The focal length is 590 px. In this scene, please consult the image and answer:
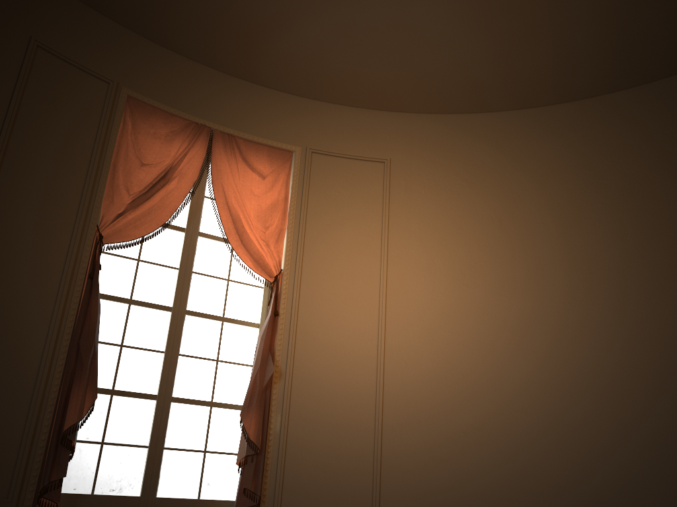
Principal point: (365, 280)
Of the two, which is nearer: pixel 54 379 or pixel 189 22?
pixel 54 379

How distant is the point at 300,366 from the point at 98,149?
2.00 m

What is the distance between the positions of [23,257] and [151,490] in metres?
1.63

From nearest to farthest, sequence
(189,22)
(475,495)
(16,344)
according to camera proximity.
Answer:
(16,344)
(475,495)
(189,22)

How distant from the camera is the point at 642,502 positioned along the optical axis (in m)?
3.68

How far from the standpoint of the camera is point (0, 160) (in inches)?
136

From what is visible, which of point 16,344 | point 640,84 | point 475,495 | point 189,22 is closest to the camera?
point 16,344

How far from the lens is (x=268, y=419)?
3992mm

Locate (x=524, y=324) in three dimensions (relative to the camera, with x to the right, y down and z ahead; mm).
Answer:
(1171, 324, 4316)

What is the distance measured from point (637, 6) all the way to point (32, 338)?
14.4 feet

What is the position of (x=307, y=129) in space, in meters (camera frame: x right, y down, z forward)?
(-0.48, -1.26, 4.86)

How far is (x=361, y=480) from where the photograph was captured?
3985 millimetres

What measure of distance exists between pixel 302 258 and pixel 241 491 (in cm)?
170

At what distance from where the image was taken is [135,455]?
12.3ft

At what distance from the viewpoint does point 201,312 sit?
14.0 feet

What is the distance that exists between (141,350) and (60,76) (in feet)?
6.20

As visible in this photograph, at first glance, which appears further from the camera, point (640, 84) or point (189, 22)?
point (640, 84)

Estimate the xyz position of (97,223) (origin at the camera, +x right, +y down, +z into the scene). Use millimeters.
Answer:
(-1849, -394, 4045)

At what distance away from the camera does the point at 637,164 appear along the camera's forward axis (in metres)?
4.44

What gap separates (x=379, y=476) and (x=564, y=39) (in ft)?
11.0

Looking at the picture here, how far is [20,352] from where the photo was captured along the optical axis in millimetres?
3334

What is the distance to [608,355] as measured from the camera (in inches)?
160

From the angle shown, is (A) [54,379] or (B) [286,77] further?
(B) [286,77]
